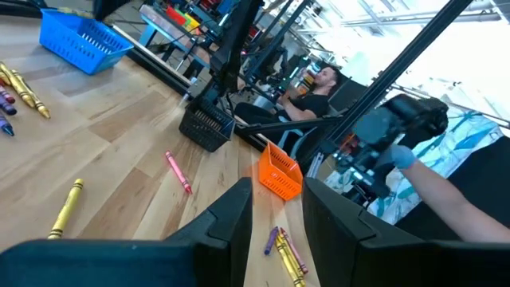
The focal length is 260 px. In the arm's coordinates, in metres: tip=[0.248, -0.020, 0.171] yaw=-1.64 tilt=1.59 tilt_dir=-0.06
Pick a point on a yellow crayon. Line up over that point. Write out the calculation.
Yellow crayon: at (57, 230)
Where the gripper would land: below the image
Error right in the image ≈ -0.092 m
Error up in the image ≈ 0.093 m
Image right, in the arm's axes = (cos(yaw), sin(yaw)) = (cos(-1.64), sin(-1.64)) = (-0.069, -0.998)
Image up, in the arm's axes = (-sin(yaw), cos(yaw)) = (0.998, -0.069)
Move = error right · image right + error up · image up = -0.092 · (-0.069, -0.998) + 0.093 · (0.998, -0.069) = (0.099, 0.085) m
Goal = tip + move = (0.248, -0.020) + (0.099, 0.085) = (0.347, 0.065) m
Distance to move = √(0.099² + 0.085²) = 0.130 m
Lined up to begin with (within 0.02 m)? 0.130 ≥ 0.02, so no
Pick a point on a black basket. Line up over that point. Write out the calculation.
Black basket: at (202, 131)
Where the gripper would land: below the image
Error right in the image ≈ -0.042 m
Error up in the image ≈ 0.416 m
Image right, in the arm's axes = (cos(yaw), sin(yaw)) = (cos(-1.64), sin(-1.64)) = (-0.069, -0.998)
Image up, in the arm's axes = (-sin(yaw), cos(yaw)) = (0.998, -0.069)
Move = error right · image right + error up · image up = -0.042 · (-0.069, -0.998) + 0.416 · (0.998, -0.069) = (0.418, 0.013) m
Goal = tip + move = (0.248, -0.020) + (0.418, 0.013) = (0.666, -0.007) m
Distance to move = √(0.418² + 0.013²) = 0.418 m
Lined up to begin with (within 0.02 m)? 0.418 ≥ 0.02, so no
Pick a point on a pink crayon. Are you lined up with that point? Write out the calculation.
Pink crayon: at (172, 163)
Where the gripper would land: below the image
Error right in the image ≈ -0.051 m
Error up in the image ≈ 0.299 m
Image right, in the arm's axes = (cos(yaw), sin(yaw)) = (cos(-1.64), sin(-1.64)) = (-0.069, -0.998)
Image up, in the arm's axes = (-sin(yaw), cos(yaw)) = (0.998, -0.069)
Move = error right · image right + error up · image up = -0.051 · (-0.069, -0.998) + 0.299 · (0.998, -0.069) = (0.302, 0.030) m
Goal = tip + move = (0.248, -0.020) + (0.302, 0.030) = (0.550, 0.010) m
Distance to move = √(0.302² + 0.030²) = 0.303 m
Lined up (within 0.02 m)? 0.303 ≥ 0.02, so no
